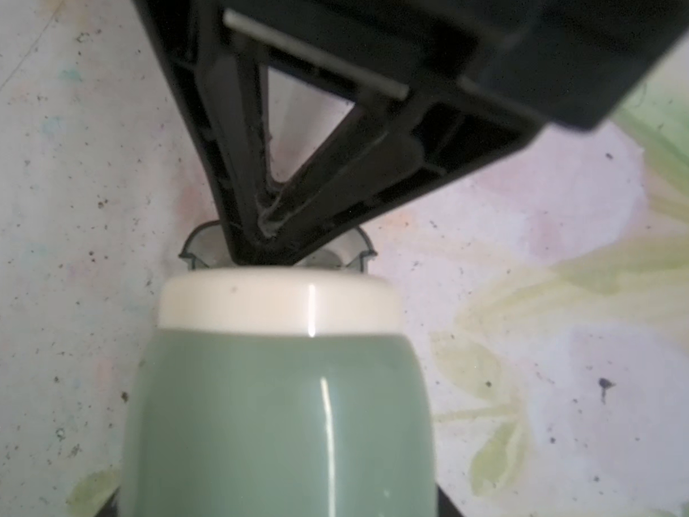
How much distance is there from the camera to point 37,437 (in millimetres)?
116

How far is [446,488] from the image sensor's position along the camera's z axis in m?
0.137

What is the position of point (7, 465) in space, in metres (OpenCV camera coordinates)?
(-0.117, 0.068, 0.113)

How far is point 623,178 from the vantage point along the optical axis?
0.538 feet

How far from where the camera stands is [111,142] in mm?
134

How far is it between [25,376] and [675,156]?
25.2 cm

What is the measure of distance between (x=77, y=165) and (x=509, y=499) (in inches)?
7.54

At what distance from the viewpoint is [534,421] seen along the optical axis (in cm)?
14.5

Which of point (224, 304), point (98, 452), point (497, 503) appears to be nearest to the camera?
point (224, 304)

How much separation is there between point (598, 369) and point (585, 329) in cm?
1.3

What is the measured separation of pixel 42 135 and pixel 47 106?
11mm

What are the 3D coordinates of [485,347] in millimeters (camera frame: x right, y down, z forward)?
(48, 30, 146)

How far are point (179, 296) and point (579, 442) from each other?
14.8cm

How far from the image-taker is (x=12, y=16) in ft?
0.442

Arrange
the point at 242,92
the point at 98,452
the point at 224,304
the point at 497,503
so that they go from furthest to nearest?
the point at 497,503, the point at 98,452, the point at 242,92, the point at 224,304

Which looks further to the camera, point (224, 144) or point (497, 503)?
point (497, 503)

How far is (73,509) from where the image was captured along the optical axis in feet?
0.377

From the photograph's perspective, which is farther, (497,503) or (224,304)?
(497,503)

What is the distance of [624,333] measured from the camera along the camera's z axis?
0.508 ft

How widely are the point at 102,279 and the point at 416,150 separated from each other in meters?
0.119

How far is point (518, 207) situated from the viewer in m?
0.156

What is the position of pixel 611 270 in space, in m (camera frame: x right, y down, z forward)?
(0.094, 0.004, 0.158)

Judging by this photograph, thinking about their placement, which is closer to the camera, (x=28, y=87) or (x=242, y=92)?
(x=242, y=92)
